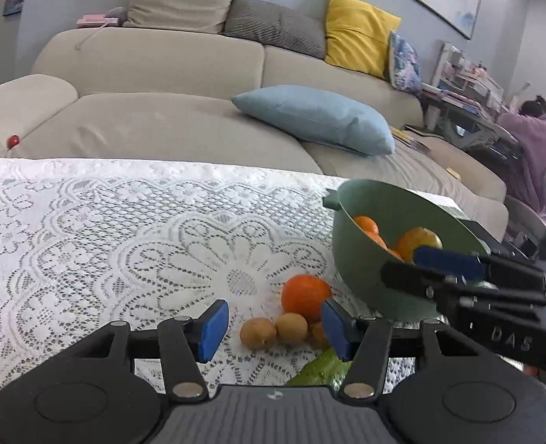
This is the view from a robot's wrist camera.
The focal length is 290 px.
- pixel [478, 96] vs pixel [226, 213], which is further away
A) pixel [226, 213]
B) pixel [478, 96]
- B
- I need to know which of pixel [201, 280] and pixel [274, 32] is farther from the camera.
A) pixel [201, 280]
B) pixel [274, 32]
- B
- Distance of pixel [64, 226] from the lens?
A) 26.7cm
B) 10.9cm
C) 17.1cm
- A
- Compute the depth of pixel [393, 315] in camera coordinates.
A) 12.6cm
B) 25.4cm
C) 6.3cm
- B
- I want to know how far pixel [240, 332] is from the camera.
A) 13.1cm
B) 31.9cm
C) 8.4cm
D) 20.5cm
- D
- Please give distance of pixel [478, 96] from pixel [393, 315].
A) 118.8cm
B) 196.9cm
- B
